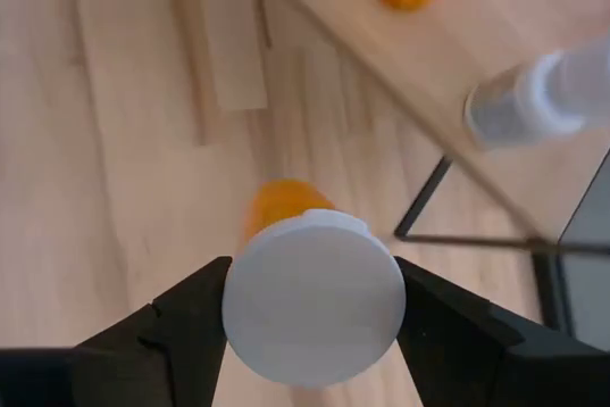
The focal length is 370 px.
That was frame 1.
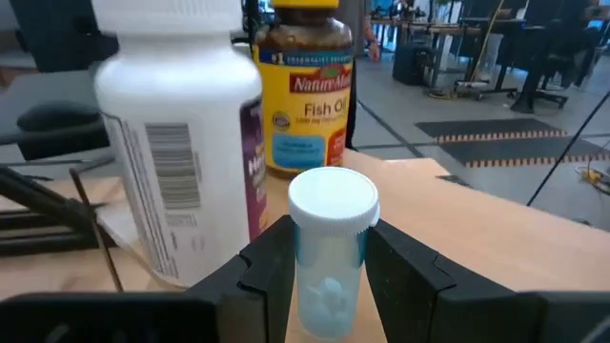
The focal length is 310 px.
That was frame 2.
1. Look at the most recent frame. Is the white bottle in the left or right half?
left
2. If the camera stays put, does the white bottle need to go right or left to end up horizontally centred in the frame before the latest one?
left
